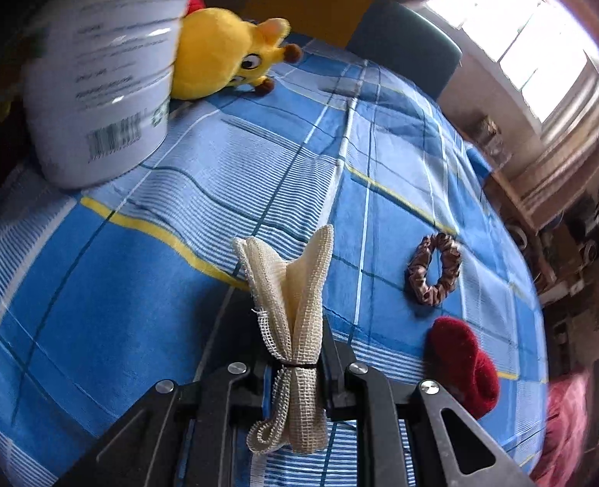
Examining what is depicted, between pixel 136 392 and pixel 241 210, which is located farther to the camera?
pixel 241 210

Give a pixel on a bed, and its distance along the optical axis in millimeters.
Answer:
[154,283], 106 millimeters

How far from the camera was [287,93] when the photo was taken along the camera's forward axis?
11.20 inches

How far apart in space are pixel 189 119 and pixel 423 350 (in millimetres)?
278

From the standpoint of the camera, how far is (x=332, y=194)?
0.196 metres

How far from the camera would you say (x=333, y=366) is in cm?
7.6

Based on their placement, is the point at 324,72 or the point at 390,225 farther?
the point at 324,72

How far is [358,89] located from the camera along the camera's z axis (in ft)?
1.220

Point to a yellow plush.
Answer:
(227, 52)

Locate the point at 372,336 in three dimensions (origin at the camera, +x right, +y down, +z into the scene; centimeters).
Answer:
(4.8, 6.0, 14.1)

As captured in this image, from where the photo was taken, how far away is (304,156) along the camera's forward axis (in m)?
0.210

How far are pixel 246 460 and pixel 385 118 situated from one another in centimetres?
44.6

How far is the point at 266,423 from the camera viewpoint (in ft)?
0.216

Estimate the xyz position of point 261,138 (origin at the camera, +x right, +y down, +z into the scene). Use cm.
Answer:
(-3.4, -9.9, 20.4)

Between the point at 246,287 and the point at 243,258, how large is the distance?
3.5 centimetres

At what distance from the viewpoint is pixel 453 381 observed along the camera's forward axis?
12.4cm

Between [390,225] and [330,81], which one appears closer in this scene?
[390,225]

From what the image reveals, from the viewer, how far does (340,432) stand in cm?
9.8

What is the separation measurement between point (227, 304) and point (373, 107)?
39.9cm

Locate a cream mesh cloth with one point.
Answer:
[293,310]

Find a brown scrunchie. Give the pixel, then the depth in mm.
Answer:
(434,273), 200 mm
